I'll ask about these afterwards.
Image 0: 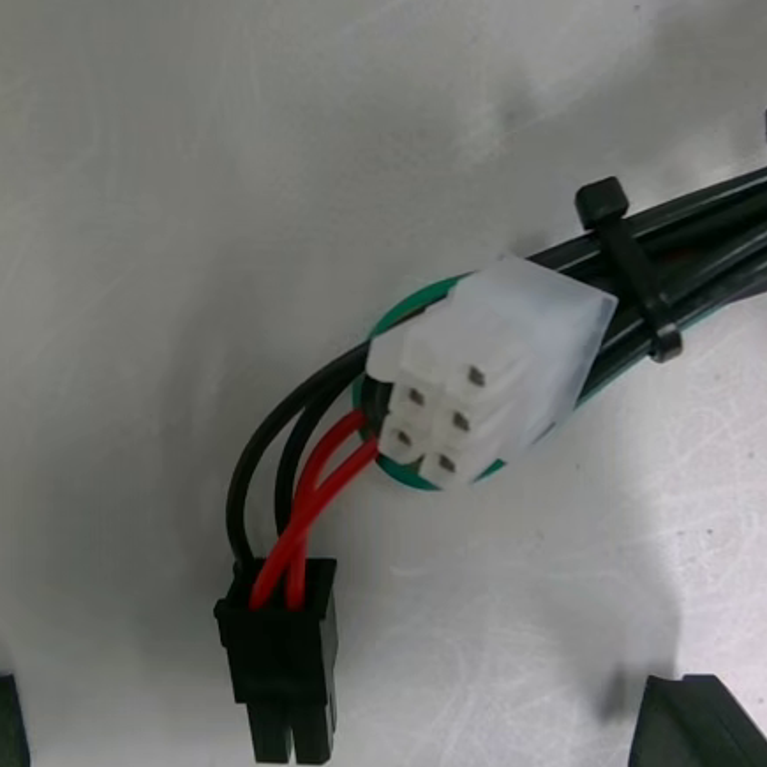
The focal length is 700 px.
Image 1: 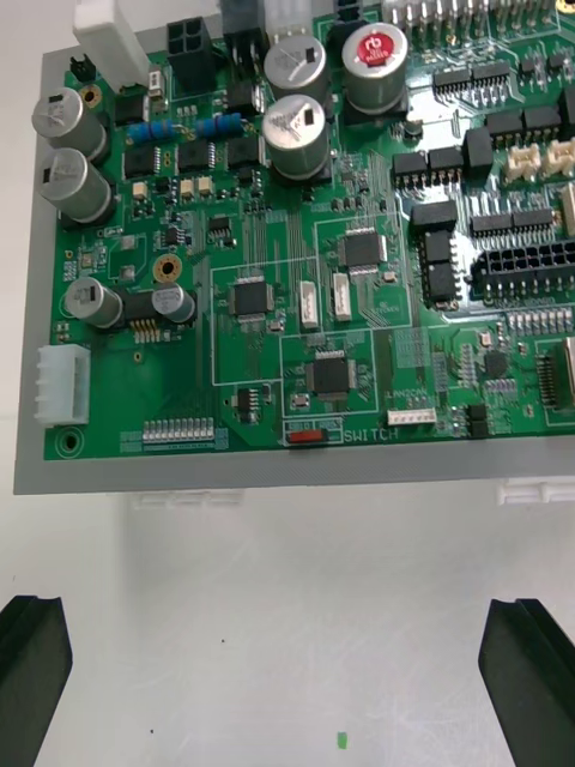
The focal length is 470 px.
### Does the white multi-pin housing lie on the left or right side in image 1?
left

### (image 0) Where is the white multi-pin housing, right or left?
right

